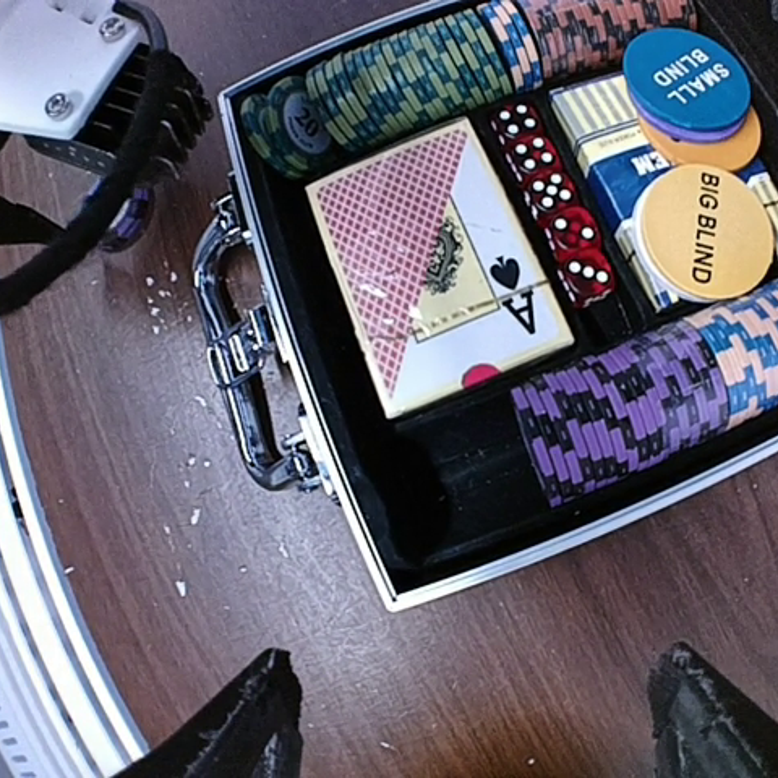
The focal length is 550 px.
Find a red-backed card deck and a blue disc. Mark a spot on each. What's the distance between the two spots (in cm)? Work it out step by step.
Red-backed card deck: at (453, 307), depth ~ 17.3 cm
Blue disc: at (683, 76), depth ~ 16.5 cm
Gap in the image plane ~ 11.8 cm
Depth gap = 17.3 - 16.5 = 0.8 cm
Total distance = sqrt(gap in the image plane**2 + depth gap**2) = sqrt(11.8**2 + 0.8**2) = 11.8 cm
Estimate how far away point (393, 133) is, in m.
0.18
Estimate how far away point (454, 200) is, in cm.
17.7
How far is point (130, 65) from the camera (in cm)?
10.4
